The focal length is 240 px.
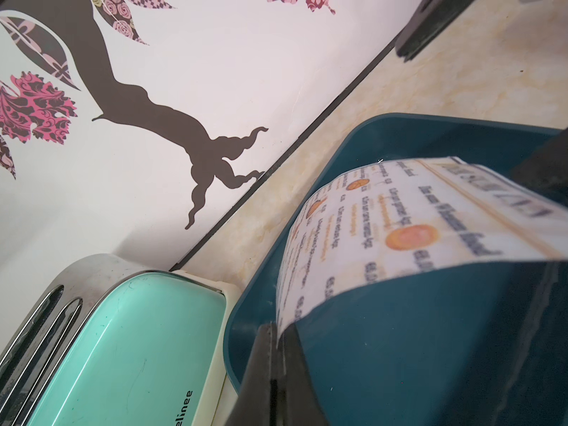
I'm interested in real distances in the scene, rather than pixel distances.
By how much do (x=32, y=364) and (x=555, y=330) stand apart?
1.485ft

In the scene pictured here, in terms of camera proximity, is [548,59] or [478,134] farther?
[548,59]

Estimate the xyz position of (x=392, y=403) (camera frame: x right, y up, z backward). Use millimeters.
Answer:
(104, -170, -239)

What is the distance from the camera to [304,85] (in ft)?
1.495

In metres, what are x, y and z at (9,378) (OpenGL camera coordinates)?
(-0.256, -0.144, -0.214)

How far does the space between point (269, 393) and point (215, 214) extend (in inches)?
18.03

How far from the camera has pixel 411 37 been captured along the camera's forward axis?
102mm

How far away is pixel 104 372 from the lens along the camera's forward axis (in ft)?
0.667

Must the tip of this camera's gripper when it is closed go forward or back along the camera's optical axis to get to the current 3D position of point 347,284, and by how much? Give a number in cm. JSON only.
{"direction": "back", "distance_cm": 2.5}

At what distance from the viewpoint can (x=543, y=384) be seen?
0.669 feet

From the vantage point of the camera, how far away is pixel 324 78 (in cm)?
47.0

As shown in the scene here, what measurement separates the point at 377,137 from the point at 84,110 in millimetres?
397

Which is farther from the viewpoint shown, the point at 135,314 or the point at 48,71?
the point at 48,71

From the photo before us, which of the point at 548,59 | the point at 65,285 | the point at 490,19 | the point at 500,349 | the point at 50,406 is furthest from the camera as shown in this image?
the point at 490,19

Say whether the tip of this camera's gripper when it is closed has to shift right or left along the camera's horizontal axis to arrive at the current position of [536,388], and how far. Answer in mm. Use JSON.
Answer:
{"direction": "right", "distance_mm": 206}

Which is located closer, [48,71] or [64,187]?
[48,71]

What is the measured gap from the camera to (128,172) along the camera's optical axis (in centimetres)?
37.0

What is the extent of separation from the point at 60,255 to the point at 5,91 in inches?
9.42

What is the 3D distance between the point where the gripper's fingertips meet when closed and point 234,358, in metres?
0.195

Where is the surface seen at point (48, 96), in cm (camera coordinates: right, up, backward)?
(-29.4, 13.6, -27.7)

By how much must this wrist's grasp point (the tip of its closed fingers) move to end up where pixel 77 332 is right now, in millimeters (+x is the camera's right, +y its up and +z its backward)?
(-172, -48, -101)

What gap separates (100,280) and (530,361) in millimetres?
397

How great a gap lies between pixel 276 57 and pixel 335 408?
1.537 feet

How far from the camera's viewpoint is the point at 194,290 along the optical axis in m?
0.279

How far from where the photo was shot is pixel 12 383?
8.18 inches

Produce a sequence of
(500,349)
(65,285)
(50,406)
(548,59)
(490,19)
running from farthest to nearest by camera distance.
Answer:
1. (490,19)
2. (548,59)
3. (65,285)
4. (500,349)
5. (50,406)

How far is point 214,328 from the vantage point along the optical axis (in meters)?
0.301
